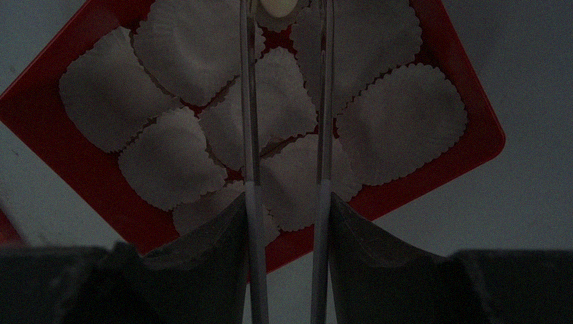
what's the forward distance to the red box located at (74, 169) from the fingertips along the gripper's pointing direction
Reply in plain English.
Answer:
Along the tool axis, the red box located at (74, 169) sits beyond the tool tip by 1.8 in.
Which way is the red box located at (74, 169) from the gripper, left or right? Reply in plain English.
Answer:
In this image, the red box located at (74, 169) sits on the gripper's left.
